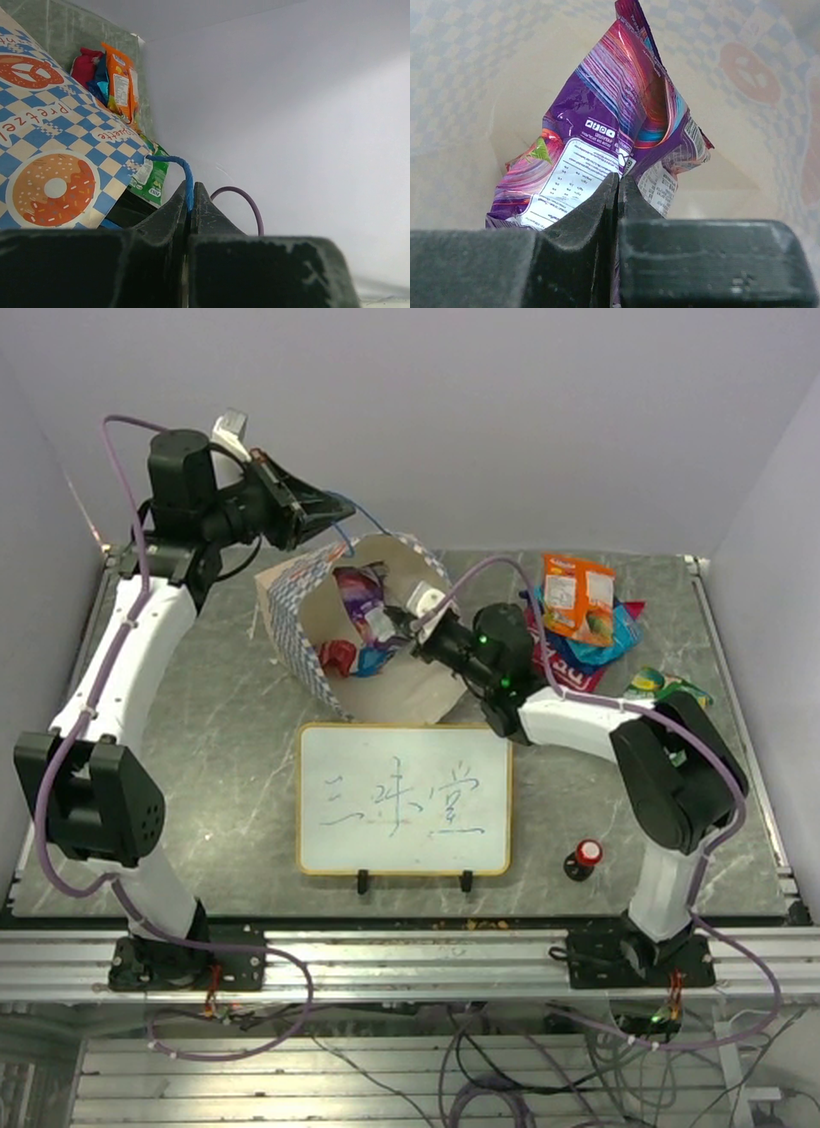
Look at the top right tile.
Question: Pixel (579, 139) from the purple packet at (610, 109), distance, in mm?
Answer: 22 mm

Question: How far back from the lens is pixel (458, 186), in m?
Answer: 0.322 m

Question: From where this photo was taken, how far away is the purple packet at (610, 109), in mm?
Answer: 151 mm

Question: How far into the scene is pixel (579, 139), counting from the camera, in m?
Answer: 0.151 m

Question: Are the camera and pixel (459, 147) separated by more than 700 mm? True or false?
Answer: False

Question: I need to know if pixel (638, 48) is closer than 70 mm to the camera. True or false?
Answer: False

